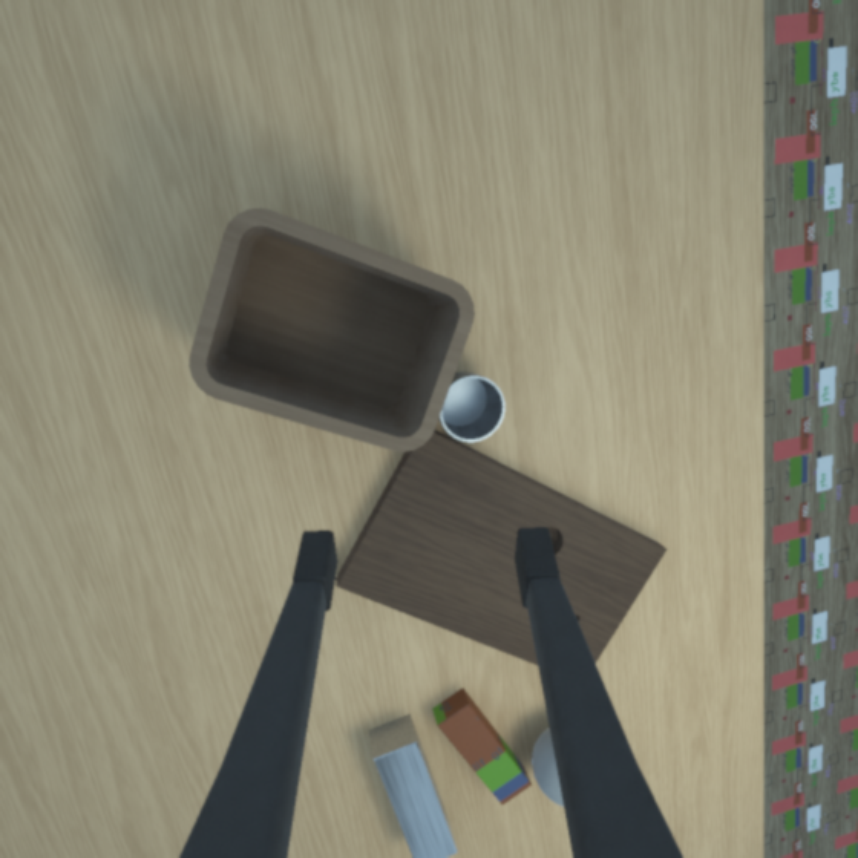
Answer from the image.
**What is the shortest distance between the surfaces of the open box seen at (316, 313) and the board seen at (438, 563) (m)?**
Approx. 0.016 m.

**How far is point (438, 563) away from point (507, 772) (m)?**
Approx. 0.186 m.

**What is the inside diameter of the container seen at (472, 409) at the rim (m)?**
Approx. 0.039 m.

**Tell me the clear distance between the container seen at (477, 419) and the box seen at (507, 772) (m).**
Approx. 0.203 m.

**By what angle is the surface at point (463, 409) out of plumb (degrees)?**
Approx. 90 deg.

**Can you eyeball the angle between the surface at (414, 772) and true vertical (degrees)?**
Approx. 90 deg.

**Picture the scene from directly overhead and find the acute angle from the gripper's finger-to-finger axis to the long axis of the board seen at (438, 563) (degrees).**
Approx. 30 deg.

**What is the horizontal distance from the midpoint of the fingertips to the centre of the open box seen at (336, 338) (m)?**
Approx. 0.044 m.

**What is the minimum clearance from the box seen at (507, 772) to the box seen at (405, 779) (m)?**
Approx. 0.017 m.

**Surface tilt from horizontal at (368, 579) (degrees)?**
Approx. 0 deg.

